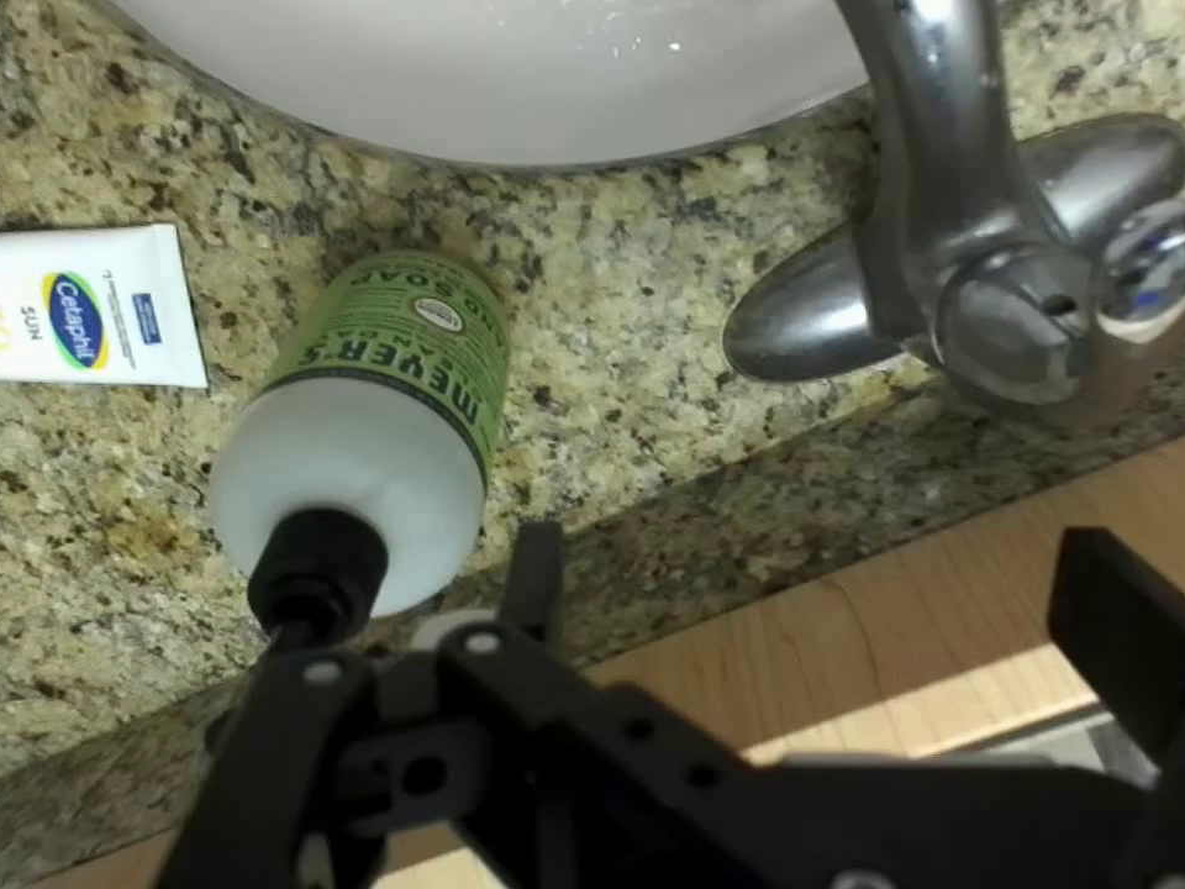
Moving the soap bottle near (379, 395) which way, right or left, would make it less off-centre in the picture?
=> right
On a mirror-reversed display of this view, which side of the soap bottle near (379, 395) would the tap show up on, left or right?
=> left
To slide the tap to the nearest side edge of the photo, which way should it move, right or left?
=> right
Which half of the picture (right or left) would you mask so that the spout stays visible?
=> left
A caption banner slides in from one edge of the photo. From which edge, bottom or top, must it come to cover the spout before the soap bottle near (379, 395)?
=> top
